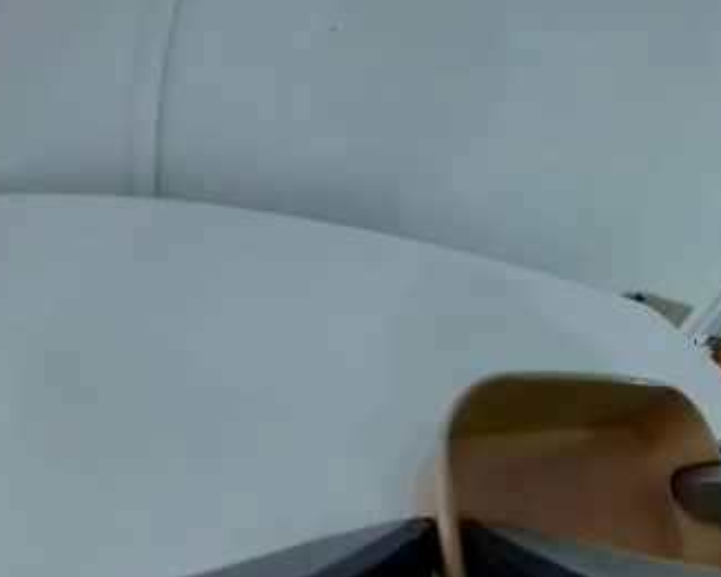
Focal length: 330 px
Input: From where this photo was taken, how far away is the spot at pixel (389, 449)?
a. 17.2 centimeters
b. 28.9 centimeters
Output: a. 17.2 centimeters
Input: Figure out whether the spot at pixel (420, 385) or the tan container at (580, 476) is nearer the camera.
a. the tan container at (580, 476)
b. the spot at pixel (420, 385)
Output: a. the tan container at (580, 476)
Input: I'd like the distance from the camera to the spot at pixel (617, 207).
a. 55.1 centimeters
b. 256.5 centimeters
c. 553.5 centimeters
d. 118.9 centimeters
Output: a. 55.1 centimeters
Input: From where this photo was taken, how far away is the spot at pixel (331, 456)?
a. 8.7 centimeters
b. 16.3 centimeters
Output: b. 16.3 centimeters
